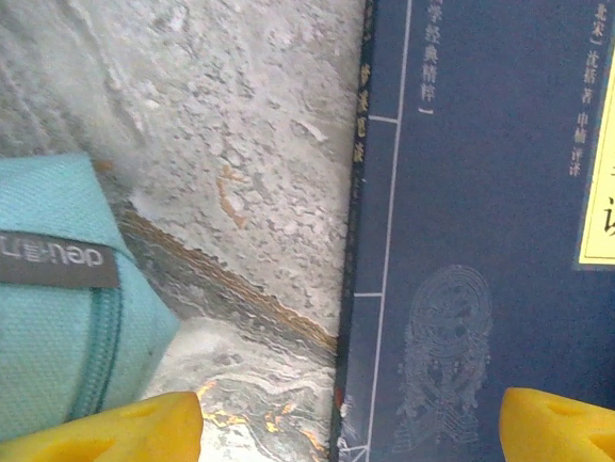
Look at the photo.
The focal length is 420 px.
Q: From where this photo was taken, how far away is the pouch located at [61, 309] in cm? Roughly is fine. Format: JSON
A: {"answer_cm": 7}
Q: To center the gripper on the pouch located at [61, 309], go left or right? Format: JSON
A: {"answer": "left"}
